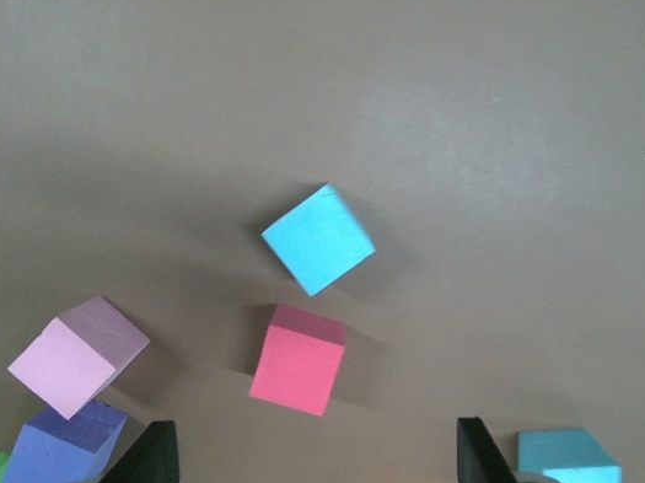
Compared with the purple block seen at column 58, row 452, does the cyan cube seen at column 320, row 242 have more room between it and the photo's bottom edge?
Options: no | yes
yes

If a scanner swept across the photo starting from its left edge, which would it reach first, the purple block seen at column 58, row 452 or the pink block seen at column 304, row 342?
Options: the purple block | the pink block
the purple block

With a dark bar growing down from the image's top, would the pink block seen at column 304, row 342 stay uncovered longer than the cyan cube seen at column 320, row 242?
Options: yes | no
yes

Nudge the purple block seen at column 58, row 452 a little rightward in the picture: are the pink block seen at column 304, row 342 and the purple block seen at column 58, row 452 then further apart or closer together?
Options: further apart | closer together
closer together

